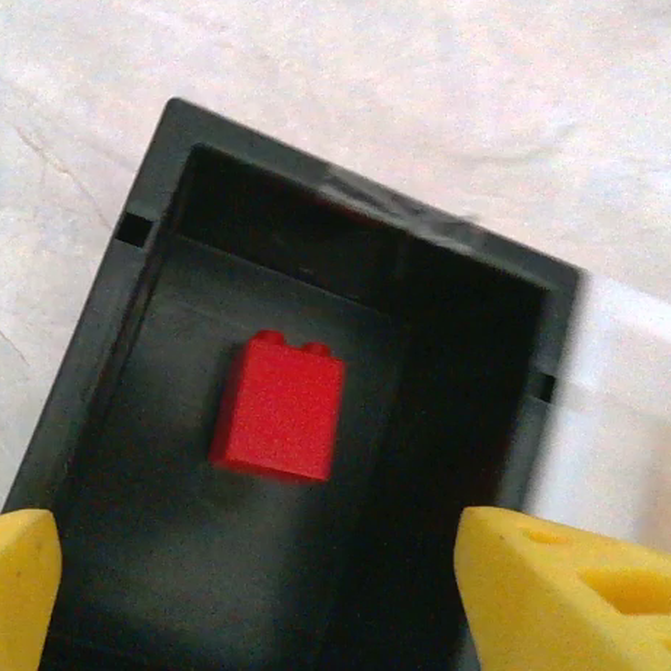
The lateral move that lines the hand up with the black bin at <88, 409> is 38 millimeters to the left.
From the viewpoint of this photo, the black bin at <88, 409> is 129 millimeters away.
